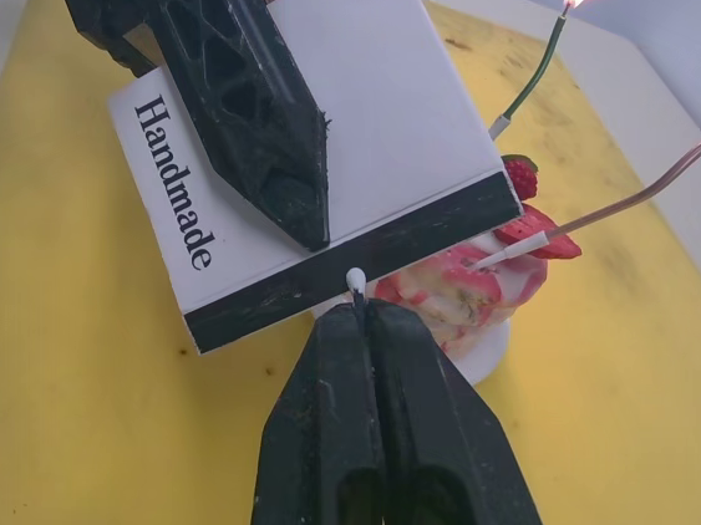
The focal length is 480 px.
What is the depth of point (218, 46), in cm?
10.2
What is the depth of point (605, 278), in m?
0.34
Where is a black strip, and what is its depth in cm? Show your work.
Position in the image: (486, 204)
Endpoints: (194, 336), (510, 193)
Span in pixels = √((510 - 194)² + (336 - 193)²) = 347 px
Actual span ≈ 7.7 cm
Distance = focal length × actual span / span in pixels = 480 × 7.7 / 347 = 10.7 cm
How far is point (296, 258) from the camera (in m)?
0.11
